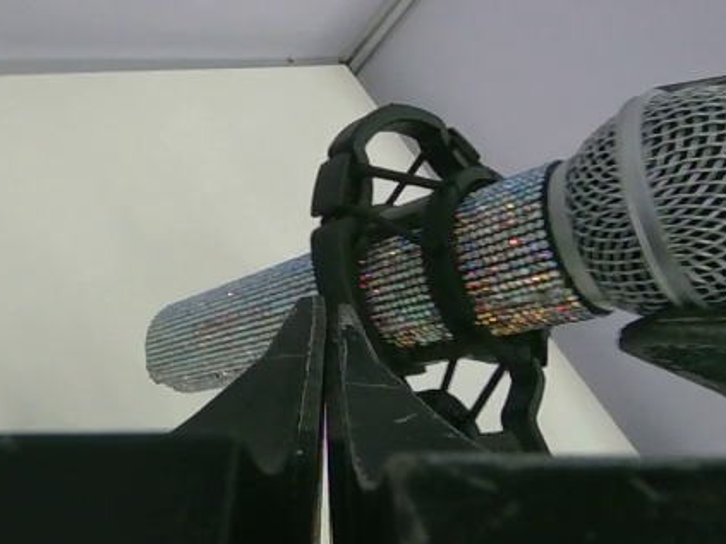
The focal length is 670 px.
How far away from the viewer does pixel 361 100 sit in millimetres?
920

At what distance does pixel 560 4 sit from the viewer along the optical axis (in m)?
0.819

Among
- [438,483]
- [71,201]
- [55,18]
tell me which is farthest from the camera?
[55,18]

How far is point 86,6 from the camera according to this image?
59.8 centimetres

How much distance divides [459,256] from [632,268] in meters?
0.043

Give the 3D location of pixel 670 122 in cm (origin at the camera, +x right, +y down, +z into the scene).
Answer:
(6.4, -3.1, 14.3)

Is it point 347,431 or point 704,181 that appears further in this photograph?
point 704,181

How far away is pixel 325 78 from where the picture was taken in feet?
2.931

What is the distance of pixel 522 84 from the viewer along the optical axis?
2.861 ft

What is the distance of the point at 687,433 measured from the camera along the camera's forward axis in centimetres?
87.2

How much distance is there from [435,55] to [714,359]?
2.825 feet

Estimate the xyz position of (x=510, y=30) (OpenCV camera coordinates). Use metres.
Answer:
(0.190, -0.313, 0.862)

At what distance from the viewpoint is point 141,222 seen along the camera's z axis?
0.565 meters

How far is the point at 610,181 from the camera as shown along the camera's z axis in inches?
5.64

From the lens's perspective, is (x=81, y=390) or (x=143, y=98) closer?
(x=81, y=390)

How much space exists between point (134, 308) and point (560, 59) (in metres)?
0.607

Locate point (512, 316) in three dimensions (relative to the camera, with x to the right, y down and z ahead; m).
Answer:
(0.035, 0.010, 0.164)

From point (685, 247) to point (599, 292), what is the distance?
0.070 ft

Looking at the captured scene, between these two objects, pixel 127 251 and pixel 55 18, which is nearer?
pixel 127 251

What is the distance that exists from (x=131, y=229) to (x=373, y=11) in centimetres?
54.9

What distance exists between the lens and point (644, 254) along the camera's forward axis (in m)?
0.136

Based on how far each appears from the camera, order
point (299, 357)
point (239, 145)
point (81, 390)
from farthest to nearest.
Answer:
point (239, 145)
point (81, 390)
point (299, 357)

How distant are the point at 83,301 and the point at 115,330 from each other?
33 mm
